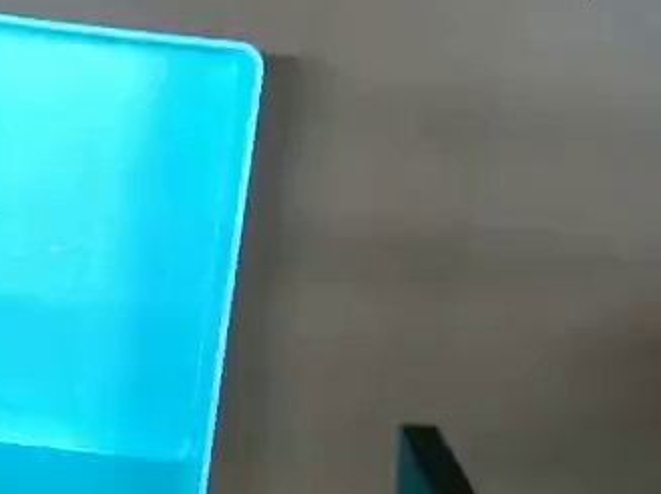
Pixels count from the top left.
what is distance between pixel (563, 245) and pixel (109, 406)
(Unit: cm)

34.0 centimetres

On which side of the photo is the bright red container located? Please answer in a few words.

It is blue, on the left.

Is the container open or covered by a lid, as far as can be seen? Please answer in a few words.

Open, with no lid visible.

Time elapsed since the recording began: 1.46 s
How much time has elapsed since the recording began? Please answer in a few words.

1.46 seconds

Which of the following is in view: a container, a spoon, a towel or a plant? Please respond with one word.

Container

